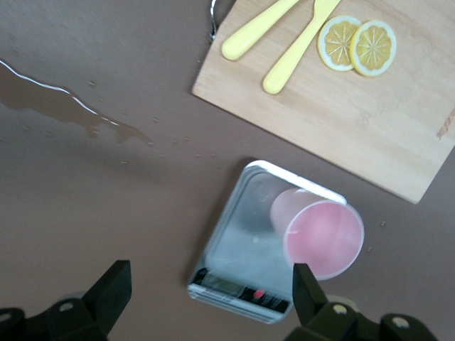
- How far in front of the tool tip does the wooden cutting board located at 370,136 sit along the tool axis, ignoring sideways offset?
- 18.7 cm
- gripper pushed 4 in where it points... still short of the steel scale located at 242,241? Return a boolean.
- true
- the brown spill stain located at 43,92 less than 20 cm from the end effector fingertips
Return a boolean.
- false
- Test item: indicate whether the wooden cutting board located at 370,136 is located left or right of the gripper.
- right
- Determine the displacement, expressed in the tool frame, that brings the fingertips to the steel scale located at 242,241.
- right by 2.6 cm, down by 3.5 cm, forward by 16.7 cm
